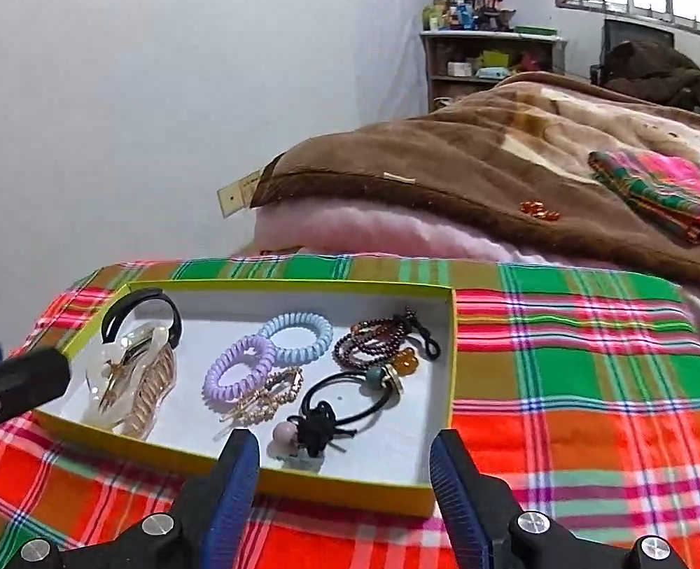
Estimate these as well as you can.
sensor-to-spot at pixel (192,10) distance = 38.0 in.
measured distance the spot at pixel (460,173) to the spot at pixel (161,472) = 19.0 in.
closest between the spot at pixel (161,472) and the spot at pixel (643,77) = The spot at pixel (161,472).
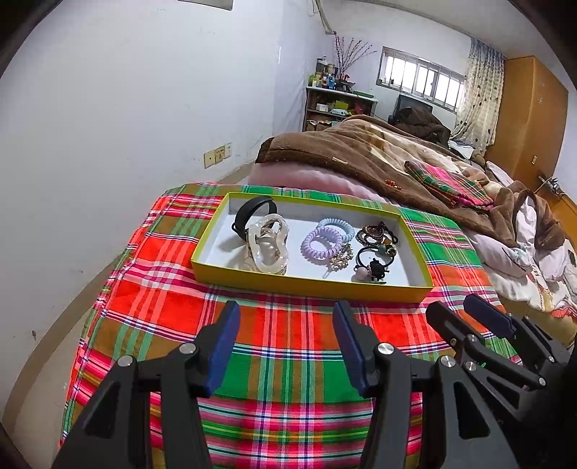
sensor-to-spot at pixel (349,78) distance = 75.8 in.
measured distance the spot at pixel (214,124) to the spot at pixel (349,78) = 75.4 in.
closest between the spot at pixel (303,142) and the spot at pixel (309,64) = The spot at pixel (303,142).
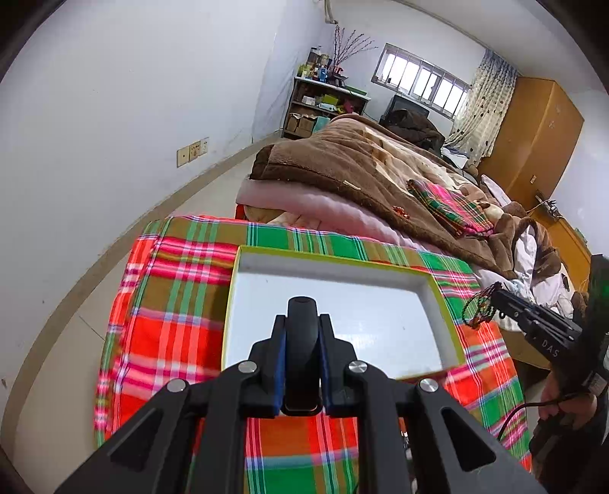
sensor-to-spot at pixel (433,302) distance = 11.7 in.
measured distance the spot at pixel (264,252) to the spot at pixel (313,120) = 85.6 in.
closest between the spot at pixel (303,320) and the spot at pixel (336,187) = The spot at pixel (303,320).
